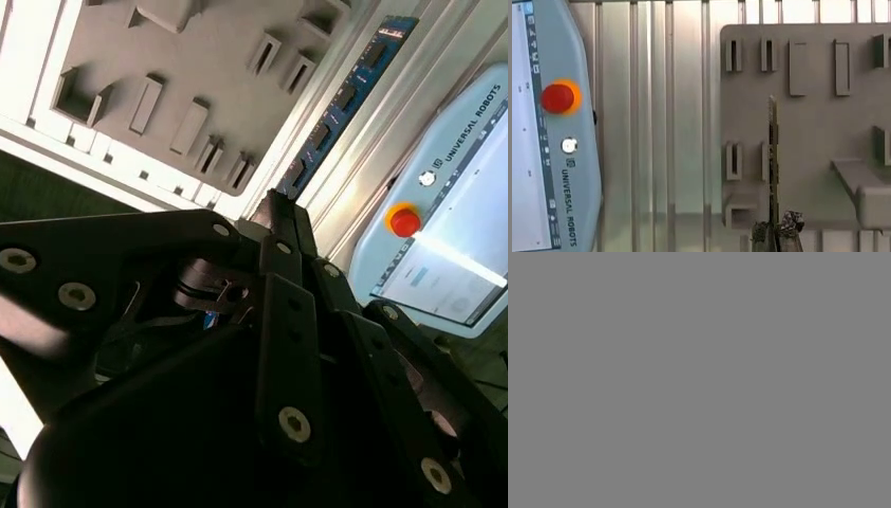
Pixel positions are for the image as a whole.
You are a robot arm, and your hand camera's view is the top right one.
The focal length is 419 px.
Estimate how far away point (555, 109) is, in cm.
40.7
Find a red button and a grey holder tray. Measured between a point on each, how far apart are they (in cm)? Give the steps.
Red button: pixel (560, 95), depth ≈ 40.7 cm
Grey holder tray: pixel (834, 124), depth ≈ 43.7 cm
Difference across the image ≈ 27.6 cm
Depth difference = 43.7 − 40.7 = 3.0 cm
Distance = √(difference across the image² + depth difference²) = √(27.6² + 3.0²) = 27.8 cm
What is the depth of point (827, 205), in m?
0.44
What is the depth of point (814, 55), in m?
0.44
